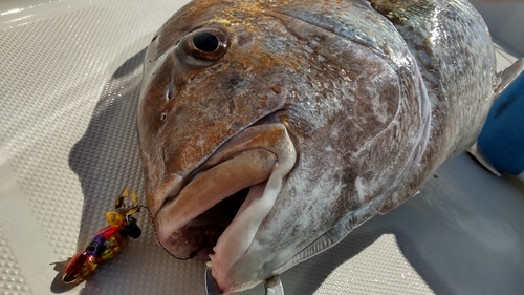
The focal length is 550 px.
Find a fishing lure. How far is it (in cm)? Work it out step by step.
Position in the image: (106, 239)
Opposite edges: (70, 282), (137, 195)
Size in pixels = sqrt((137 - 70)**2 + (282 - 195)**2) = 110 px
Real size ~ 6.5 cm
Depth = focal length * real size / size in pixels = 550 * 6.5 / 110 = 32.5 cm
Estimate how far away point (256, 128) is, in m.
0.275
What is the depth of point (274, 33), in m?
0.311
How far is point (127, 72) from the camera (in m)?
0.487
